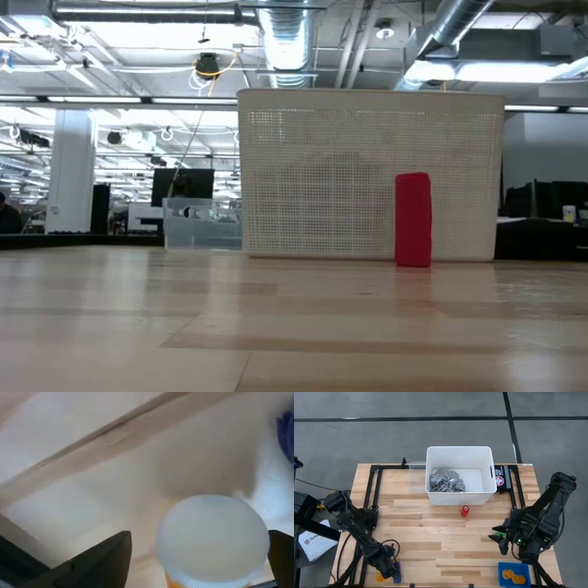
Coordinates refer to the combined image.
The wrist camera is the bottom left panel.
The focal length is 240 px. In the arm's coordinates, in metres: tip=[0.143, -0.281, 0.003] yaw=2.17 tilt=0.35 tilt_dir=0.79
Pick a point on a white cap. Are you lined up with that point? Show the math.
White cap: at (212, 557)
Where the gripper would land: (202, 541)
Offset right in the image ≈ 0.001 m
Offset up in the image ≈ 0.009 m (measured parallel to the ground, though from here the point appears below the landing spot)
Image right, in the arm's axes = (cos(yaw), sin(yaw)) = (cos(2.17), sin(2.17)) = (-0.564, 0.826)
Image up, in the arm's axes = (-sin(yaw), cos(yaw)) = (-0.826, -0.564)
Move = offset right × image right + offset up × image up = 0.001 × (-0.564, 0.826) + 0.009 × (-0.826, -0.564) = (-0.008, -0.004) m
New position = tip + move = (0.143, -0.281) + (-0.008, -0.004) = (0.135, -0.285) m
Length of the move = √((-0.008)² + (-0.004)²) = 0.009 m
Lined up (within 0.02 m)? 0.009 < 0.02, so yes
